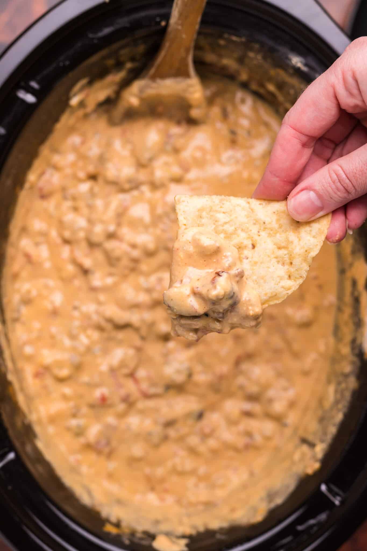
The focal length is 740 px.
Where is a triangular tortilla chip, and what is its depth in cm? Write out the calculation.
Position in the image: (258, 239)
Opposite edges: (178, 195), (309, 267)
Span in the image = sqrt((309 - 178)^2 + (267 - 195)^2) = 149 px
True span: about 5.6 cm
Depth = focal length * true span / span in the image = 740 * 5.6 / 149 = 27.8 cm
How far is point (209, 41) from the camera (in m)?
0.324
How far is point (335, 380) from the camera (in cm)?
34.9
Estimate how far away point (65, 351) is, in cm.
33.7
